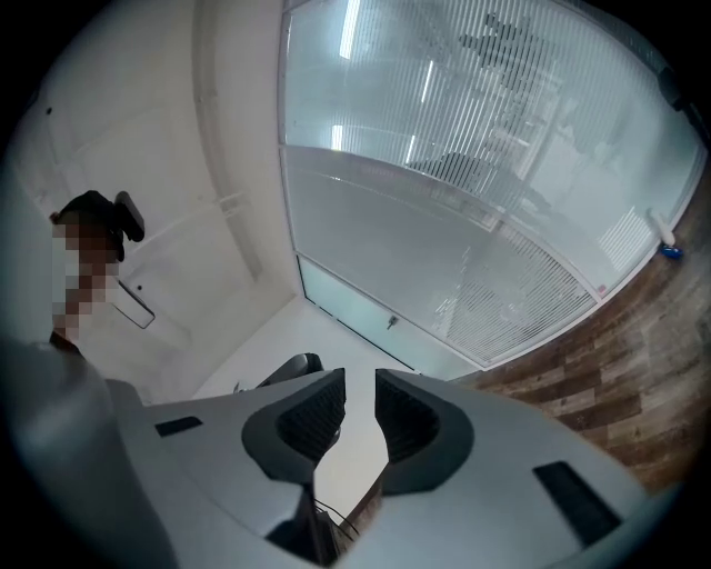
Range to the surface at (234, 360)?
1830mm.

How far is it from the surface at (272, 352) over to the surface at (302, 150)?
2130mm.

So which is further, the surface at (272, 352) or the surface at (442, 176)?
The surface at (272, 352).

